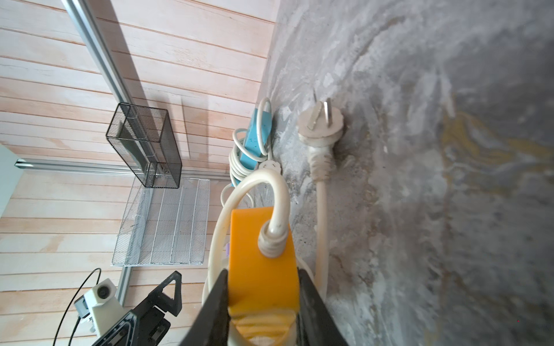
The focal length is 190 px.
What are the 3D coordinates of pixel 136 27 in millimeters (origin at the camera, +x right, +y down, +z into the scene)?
(-291, -300, 434)

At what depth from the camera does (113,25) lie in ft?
1.405

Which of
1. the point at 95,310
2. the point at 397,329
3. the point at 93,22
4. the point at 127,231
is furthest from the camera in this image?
the point at 127,231

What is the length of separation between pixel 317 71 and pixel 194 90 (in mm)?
485

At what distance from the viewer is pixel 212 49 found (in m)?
0.475

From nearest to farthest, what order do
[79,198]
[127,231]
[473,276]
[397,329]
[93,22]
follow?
[473,276] → [397,329] → [93,22] → [127,231] → [79,198]

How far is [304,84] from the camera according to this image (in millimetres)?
221

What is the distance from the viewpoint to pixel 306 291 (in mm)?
76

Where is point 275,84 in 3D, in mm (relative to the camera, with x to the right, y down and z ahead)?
(18, -146, 351)

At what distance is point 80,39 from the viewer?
1.489 feet

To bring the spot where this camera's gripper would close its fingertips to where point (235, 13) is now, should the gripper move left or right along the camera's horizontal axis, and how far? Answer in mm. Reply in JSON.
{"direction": "left", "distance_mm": 63}

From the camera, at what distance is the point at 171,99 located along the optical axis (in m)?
0.605

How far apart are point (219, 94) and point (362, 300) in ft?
1.939

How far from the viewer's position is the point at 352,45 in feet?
0.459

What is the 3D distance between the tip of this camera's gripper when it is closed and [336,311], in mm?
80

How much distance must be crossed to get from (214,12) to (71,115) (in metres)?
0.621

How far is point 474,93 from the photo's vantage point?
6.9 cm

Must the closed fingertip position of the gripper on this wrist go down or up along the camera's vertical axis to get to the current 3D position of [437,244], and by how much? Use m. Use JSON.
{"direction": "up", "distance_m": 0.023}

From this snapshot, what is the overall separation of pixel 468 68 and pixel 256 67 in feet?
1.661

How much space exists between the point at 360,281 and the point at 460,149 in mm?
85

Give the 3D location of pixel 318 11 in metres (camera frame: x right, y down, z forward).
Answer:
(0.054, -0.153, 0.199)

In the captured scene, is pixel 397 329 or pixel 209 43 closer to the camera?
pixel 397 329

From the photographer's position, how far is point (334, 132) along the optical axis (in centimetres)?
13.8

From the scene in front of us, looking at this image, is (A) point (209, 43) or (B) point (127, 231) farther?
(B) point (127, 231)

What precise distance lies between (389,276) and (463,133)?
0.228ft

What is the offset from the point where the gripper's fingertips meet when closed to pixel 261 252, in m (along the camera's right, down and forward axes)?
(-0.003, -0.017, -0.010)

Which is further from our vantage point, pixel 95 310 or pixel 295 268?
pixel 95 310
